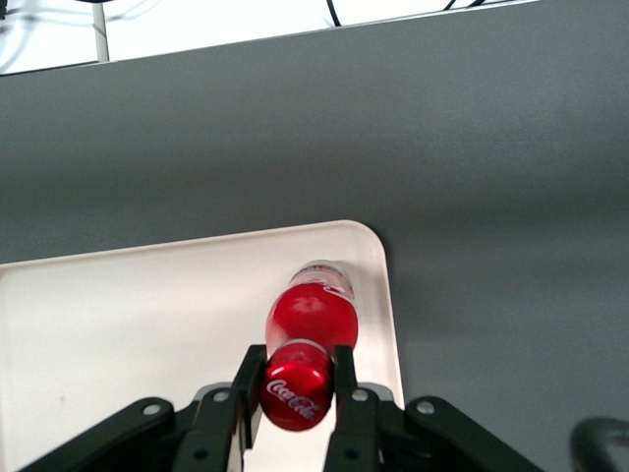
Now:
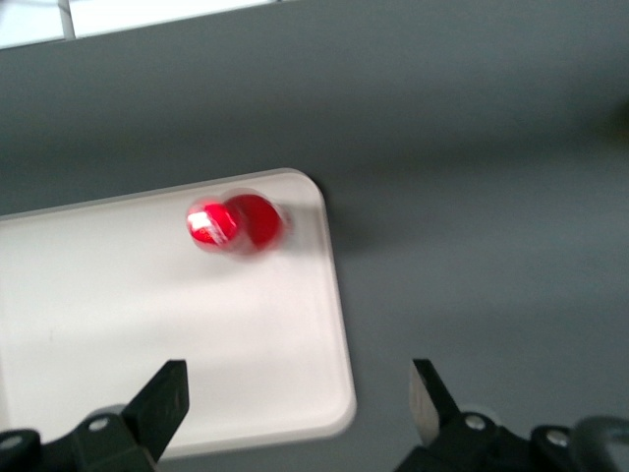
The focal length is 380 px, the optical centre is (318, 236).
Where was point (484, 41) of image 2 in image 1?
[578, 83]
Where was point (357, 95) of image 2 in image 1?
[430, 139]
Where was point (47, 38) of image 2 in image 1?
[78, 62]
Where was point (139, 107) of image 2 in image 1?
[177, 143]
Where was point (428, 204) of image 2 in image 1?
[509, 267]
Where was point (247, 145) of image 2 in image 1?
[301, 191]
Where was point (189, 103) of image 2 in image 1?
[235, 140]
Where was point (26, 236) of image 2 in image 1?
[39, 286]
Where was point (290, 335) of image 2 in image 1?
hidden
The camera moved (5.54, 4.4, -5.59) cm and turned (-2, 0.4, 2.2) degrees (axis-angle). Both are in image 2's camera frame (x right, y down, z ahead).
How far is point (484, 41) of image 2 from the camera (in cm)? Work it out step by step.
Match in image 1: (578, 83)
Lens distortion: small
Without the rotation = (578, 83) rotated by (2, -0.4, -2.2) degrees = (572, 58)
Disparity in x = 572 - 484 = 88 px
Pixels from centre = 572 - 318 = 254 px
Depth = (focal length * move right - pixels from centre * move ahead) / disparity = (380 * 5.54 - 254 * (-5.59)) / 88 = (2105.2 - (-1419.86)) / 88 = 3525.06 / 88 = 40.1 cm
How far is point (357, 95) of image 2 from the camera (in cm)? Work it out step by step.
Match in image 1: (430, 139)
Lens distortion: small
Without the rotation = (430, 139) rotated by (2, -0.4, -2.2) degrees = (424, 121)
Disparity in x = 424 - 357 = 67 px
Pixels from centre = 424 - 318 = 106 px
Depth = (focal length * move right - pixels from centre * move ahead) / disparity = (380 * 5.54 - 106 * (-5.59)) / 67 = (2105.2 - (-592.54)) / 67 = 2697.74 / 67 = 40.3 cm
